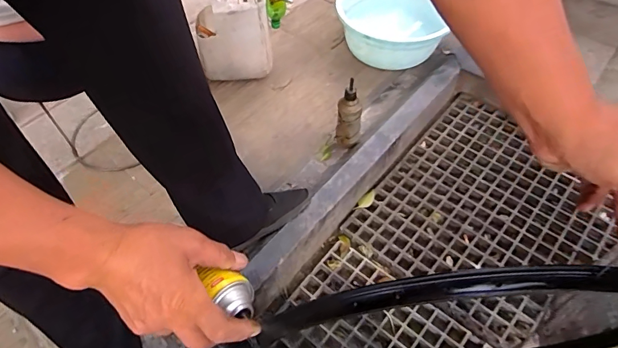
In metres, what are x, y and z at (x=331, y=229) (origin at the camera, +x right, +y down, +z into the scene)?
(0.058, 0.143, 1.042)

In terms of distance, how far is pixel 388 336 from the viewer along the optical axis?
0.889 m

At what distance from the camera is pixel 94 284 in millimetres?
355

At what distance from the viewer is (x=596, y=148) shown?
0.338m

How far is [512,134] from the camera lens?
3.874 feet

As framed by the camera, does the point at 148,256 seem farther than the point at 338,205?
No

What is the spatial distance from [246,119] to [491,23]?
953 mm

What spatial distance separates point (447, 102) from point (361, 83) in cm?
28.0

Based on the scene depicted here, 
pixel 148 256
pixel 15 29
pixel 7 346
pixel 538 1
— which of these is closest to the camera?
pixel 538 1

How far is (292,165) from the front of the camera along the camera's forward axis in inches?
43.08

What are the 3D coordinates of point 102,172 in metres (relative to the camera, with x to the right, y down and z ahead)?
(-0.567, -0.005, 1.093)

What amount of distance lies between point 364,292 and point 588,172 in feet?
0.774

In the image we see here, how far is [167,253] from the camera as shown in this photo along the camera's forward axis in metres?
0.362

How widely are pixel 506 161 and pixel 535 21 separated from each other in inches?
37.44

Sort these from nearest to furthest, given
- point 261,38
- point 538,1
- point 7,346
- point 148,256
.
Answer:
point 538,1 → point 148,256 → point 7,346 → point 261,38

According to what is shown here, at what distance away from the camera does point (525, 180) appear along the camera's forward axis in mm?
1110

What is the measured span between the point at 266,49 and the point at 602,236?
3.329 feet

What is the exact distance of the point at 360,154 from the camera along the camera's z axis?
3.475 ft

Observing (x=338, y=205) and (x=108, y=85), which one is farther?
(x=338, y=205)

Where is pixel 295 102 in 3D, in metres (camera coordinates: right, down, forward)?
(-0.042, -0.216, 1.227)

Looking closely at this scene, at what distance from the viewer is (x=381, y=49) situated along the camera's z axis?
1213mm

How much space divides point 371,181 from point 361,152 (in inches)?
3.82

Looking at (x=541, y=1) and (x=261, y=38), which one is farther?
(x=261, y=38)
